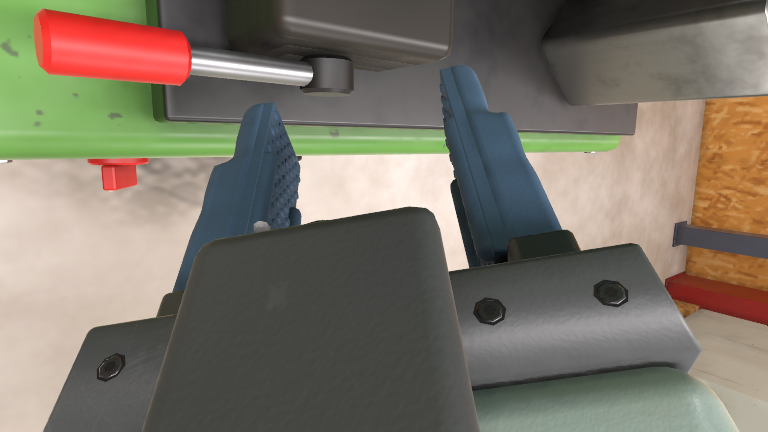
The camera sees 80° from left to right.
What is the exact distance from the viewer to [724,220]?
3036mm

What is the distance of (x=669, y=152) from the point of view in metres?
2.828

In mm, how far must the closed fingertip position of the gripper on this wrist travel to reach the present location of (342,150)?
186

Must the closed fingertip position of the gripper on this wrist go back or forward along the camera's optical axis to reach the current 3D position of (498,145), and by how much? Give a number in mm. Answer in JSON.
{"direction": "back", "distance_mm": 44}

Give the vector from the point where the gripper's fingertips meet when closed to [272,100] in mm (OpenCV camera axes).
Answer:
(-57, -34, 109)

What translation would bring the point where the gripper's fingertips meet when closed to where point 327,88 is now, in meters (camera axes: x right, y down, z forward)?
(-0.021, -0.031, 0.071)

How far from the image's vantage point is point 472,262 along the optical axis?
117 mm

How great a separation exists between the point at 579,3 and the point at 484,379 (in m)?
0.425

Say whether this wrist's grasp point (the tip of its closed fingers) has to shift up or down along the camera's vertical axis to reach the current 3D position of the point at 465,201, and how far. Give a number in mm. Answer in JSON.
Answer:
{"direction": "down", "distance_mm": 29}

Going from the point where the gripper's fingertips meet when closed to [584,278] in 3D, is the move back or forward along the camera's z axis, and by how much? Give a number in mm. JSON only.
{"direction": "back", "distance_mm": 85}

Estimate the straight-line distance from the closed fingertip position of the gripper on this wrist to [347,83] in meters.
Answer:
0.084

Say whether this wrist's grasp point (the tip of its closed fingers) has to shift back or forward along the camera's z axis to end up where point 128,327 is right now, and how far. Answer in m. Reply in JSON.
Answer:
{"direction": "back", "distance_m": 0.075}

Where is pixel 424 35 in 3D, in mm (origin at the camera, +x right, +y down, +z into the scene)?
(21, -92, 235)

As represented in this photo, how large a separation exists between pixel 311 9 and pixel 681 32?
271mm

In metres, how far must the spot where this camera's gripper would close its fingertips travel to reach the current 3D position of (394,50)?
0.092

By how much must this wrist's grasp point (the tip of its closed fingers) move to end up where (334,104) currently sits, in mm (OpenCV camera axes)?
(-25, -38, 134)

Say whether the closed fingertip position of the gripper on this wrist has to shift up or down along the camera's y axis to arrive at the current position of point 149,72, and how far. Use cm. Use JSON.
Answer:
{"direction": "up", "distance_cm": 2.3}

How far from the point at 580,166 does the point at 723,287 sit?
5.202 feet

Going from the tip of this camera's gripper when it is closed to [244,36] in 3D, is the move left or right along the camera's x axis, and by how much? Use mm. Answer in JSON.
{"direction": "left", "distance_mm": 60}

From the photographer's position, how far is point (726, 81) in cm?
33.1
